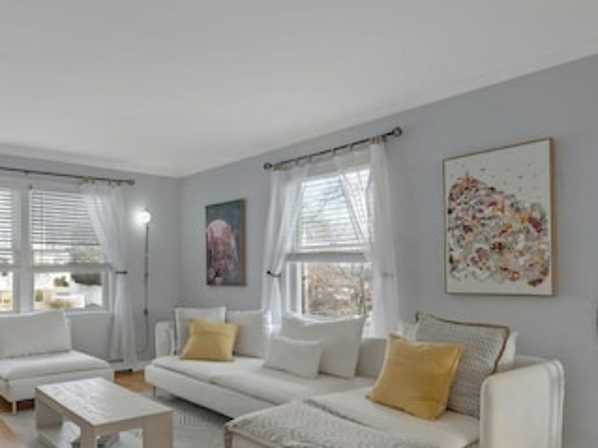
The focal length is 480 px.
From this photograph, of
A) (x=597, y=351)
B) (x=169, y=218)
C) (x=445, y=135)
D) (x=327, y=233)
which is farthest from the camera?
(x=169, y=218)

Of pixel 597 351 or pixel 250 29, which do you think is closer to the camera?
pixel 250 29

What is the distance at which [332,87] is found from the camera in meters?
3.58

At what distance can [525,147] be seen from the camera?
11.2 ft

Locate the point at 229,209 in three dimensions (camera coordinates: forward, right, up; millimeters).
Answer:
(5263, -796, 158)

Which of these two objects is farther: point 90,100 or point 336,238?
point 336,238

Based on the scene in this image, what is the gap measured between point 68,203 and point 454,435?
167 inches

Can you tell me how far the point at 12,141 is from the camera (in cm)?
422

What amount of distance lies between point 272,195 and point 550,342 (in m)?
2.47

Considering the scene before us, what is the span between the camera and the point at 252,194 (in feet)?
16.7

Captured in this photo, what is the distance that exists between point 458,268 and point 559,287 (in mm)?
562

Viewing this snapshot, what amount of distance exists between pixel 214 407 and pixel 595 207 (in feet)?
8.70

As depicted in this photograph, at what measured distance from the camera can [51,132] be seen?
403 cm

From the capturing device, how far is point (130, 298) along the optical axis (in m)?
5.21

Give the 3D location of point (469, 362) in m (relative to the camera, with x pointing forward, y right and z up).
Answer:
(2.84, 0.87, -0.76)

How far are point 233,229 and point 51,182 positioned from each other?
201 cm

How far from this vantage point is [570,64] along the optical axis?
3.33 meters

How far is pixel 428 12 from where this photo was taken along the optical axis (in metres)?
2.71

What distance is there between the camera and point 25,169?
14.7 feet

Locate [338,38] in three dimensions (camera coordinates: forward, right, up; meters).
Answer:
(2.88, 0.16, 0.99)

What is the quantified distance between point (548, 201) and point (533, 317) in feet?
2.30

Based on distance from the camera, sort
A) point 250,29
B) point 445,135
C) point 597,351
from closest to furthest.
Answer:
point 250,29, point 597,351, point 445,135

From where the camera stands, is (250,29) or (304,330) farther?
(304,330)
